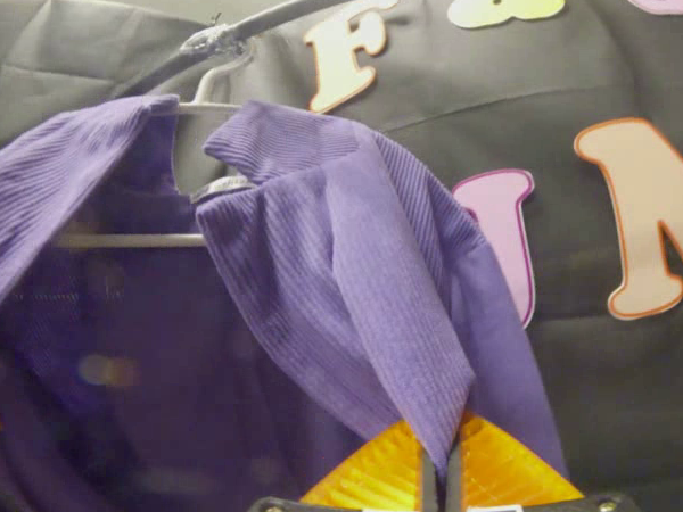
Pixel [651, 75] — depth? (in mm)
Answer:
Somewhere near 326 millimeters.
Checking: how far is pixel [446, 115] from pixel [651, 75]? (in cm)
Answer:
It comes to 33.8 centimeters.
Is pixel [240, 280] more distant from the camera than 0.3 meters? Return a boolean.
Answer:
false
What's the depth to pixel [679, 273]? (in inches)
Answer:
11.9 inches or so.
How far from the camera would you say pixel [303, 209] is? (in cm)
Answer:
Roughly 16.4 centimeters.
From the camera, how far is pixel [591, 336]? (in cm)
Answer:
Estimated at 36.9 centimeters.
